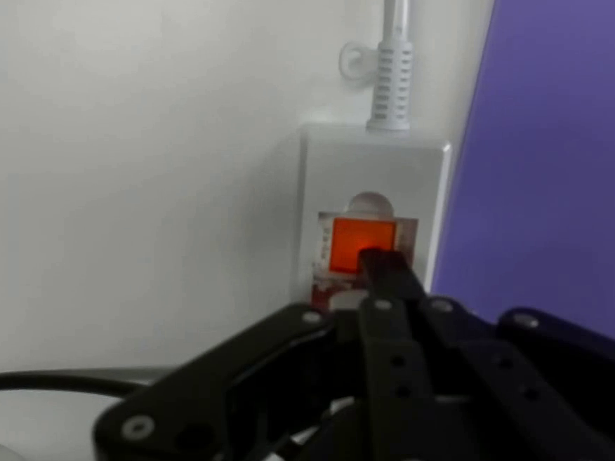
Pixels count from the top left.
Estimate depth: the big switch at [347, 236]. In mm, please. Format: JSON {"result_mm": 174}
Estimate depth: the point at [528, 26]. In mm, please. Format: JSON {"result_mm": 190}
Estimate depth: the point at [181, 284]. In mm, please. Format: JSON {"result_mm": 222}
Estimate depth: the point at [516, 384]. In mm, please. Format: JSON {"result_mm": 93}
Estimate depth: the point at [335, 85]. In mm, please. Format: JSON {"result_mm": 196}
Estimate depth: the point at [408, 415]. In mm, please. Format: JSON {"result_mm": 83}
